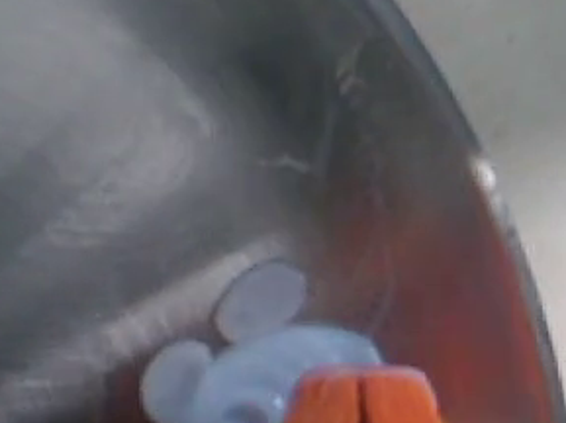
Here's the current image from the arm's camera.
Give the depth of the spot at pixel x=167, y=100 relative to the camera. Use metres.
0.125 metres
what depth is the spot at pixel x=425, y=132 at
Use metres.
0.131 metres
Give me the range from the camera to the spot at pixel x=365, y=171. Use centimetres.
13.0 centimetres
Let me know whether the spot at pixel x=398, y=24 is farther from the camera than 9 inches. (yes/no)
no
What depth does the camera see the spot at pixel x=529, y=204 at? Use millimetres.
142 millimetres
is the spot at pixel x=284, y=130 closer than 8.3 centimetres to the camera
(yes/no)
no
